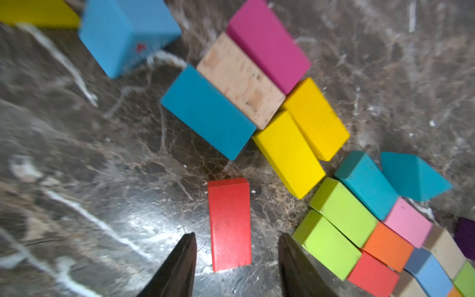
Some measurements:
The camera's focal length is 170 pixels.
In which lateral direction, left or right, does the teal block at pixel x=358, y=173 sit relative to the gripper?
right
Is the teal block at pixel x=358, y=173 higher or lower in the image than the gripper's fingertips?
higher
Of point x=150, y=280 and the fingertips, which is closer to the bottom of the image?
point x=150, y=280
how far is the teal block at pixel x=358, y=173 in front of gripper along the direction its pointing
about 0.056 m
